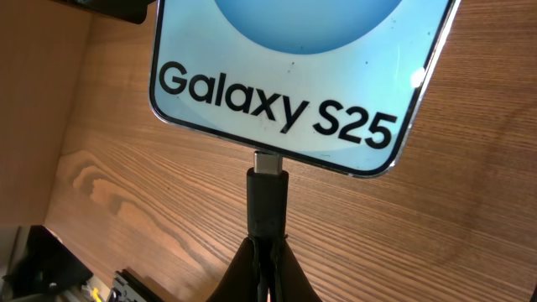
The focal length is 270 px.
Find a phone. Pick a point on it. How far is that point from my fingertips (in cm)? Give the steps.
Where the fingertips would meet: at (265, 250), depth ≈ 9.5 cm
Phone: at (294, 76), depth ≈ 6.7 cm
Forward = object depth − fingertip depth = 6.7 − 9.5 = -2.8 cm
Right of the fingertips ≈ 0.7 cm
Down from the fingertips ≈ -5.3 cm
Total distance = √(forward² + right² + down²) = √((-2.8)² + 0.7² + (-5.3)²) = 6.0 cm
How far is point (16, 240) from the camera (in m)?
1.747
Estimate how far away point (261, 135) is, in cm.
7.2
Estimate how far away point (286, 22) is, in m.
0.066
